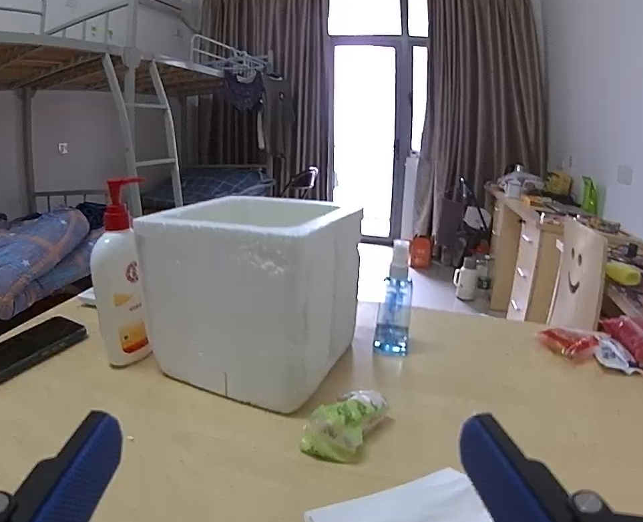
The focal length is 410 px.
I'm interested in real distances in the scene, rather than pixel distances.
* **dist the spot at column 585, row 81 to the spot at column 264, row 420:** 2.86 m
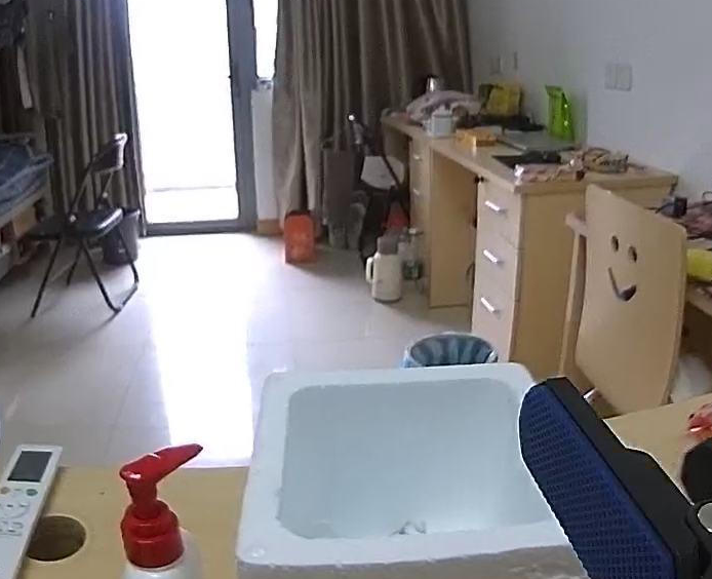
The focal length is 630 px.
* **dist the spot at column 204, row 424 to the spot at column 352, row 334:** 0.81 m
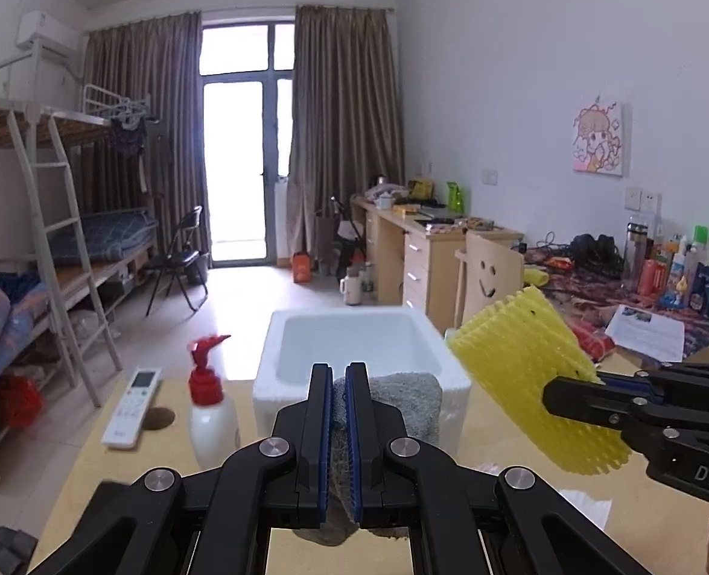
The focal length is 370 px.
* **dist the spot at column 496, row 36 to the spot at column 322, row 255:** 2.38 m
